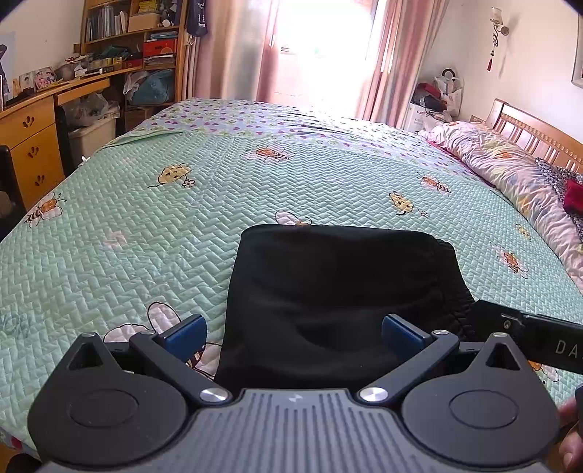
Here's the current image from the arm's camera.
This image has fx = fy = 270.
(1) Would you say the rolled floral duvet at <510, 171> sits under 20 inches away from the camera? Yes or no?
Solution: no
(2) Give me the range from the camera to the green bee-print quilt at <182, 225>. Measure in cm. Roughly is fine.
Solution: 45 centimeters
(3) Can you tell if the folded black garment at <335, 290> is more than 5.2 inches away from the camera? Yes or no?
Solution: yes
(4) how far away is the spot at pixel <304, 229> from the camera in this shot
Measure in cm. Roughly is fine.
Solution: 39 centimeters
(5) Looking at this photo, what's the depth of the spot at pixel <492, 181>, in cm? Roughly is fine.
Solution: 105 centimeters
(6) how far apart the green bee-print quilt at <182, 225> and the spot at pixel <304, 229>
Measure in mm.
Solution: 220 millimeters
